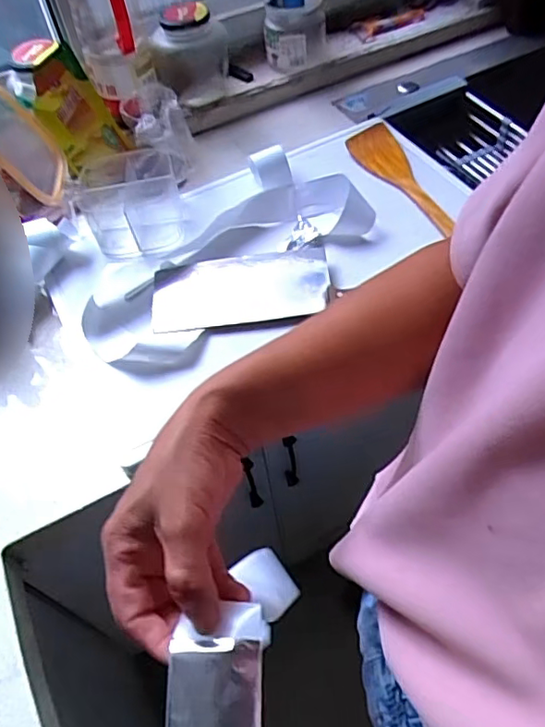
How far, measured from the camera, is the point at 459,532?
9.90 inches

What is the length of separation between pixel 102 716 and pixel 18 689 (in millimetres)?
291

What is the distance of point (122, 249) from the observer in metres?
0.80

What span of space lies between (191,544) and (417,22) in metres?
1.17

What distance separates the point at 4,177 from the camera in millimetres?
735

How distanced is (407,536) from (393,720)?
0.14 m

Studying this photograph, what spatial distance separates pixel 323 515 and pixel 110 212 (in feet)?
2.41

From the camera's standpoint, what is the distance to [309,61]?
3.390ft

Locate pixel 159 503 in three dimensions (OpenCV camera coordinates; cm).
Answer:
(-6.1, 7.6, 31.1)

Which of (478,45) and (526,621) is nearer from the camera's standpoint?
(526,621)

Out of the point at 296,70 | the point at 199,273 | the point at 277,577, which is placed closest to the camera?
the point at 277,577

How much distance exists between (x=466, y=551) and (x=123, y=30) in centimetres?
85.7

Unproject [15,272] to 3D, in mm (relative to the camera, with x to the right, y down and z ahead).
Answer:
(-375, -133, 837)

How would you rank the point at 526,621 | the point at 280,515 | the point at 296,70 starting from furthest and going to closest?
1. the point at 280,515
2. the point at 296,70
3. the point at 526,621

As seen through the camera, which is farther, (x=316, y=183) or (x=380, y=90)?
(x=380, y=90)

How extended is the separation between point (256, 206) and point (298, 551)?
0.72 meters

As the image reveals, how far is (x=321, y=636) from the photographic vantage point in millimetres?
1149

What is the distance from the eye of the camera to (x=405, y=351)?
0.35m

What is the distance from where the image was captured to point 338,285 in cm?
72.5

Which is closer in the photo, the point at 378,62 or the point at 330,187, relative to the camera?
the point at 330,187

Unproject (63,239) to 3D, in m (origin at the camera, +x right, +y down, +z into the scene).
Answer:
(-0.289, -0.171, 0.793)

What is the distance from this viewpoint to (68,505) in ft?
2.02

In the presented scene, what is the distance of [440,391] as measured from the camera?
1.075 feet
